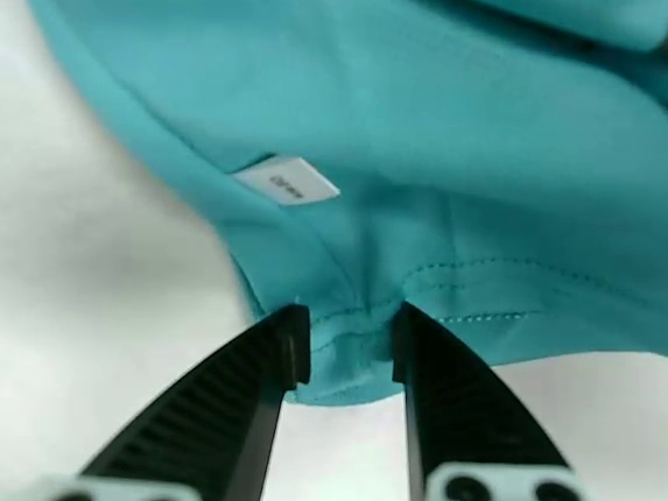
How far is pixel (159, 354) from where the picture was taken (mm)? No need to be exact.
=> Approximately 143 mm.
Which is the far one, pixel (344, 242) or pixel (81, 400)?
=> Pixel (81, 400).
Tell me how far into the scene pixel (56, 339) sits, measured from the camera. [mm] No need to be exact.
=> Approximately 137 mm.
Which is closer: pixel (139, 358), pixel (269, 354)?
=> Pixel (269, 354).
